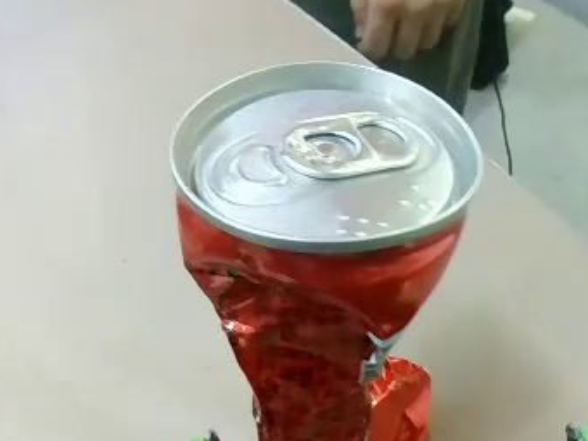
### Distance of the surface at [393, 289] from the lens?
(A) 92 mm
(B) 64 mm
(A) 92 mm

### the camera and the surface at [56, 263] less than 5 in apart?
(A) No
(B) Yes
(A) No

